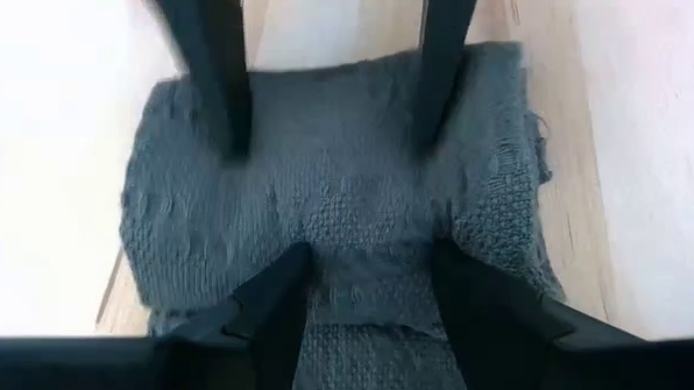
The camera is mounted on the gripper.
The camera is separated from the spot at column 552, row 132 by 4.6 in.
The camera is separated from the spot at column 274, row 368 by 2.7 in.
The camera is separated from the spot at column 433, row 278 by 4.2 in.
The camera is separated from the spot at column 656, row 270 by 3.9 in.
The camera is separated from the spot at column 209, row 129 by 4.6 in.
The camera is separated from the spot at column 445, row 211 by 4.2 in.
